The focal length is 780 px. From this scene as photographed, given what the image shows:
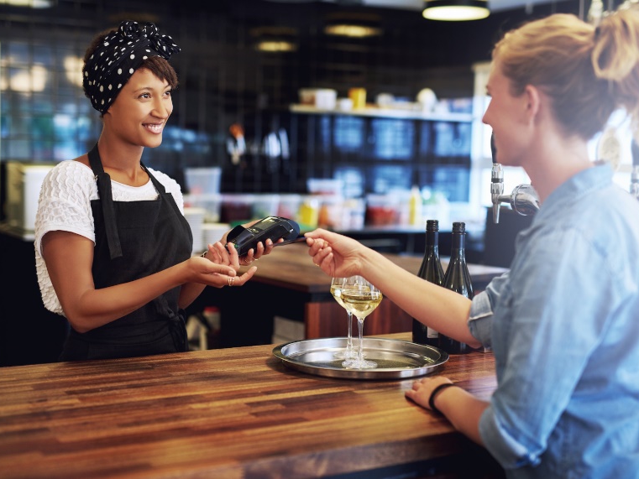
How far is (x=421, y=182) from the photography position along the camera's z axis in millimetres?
8368

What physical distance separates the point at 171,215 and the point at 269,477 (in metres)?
1.16

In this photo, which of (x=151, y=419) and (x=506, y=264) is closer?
(x=151, y=419)

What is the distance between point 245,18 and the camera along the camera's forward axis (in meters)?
7.10

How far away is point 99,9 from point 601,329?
6015 millimetres

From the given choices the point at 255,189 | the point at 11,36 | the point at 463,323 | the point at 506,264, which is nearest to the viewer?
the point at 463,323

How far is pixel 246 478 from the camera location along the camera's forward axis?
3.98 feet

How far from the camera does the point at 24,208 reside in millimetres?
5043

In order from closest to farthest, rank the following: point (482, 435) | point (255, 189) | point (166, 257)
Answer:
point (482, 435) < point (166, 257) < point (255, 189)

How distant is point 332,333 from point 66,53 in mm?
4271

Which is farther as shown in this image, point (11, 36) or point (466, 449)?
point (11, 36)

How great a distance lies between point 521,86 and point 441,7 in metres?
4.03

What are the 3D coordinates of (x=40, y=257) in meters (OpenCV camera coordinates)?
(-0.76, 0.05, 2.13)

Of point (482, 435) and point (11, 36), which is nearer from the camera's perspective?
point (482, 435)

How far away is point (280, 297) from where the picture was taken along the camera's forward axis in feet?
11.0

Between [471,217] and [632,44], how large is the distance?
721 cm

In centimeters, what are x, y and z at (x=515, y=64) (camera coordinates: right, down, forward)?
(34, -31, 137)

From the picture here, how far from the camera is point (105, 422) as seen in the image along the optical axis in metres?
1.39

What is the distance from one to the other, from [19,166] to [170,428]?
4.53 metres

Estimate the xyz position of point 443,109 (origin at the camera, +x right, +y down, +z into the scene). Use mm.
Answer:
(1288, -1349, 8113)

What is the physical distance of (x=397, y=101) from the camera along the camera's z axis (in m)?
7.86

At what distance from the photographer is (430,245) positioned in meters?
2.20

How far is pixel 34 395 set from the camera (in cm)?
155
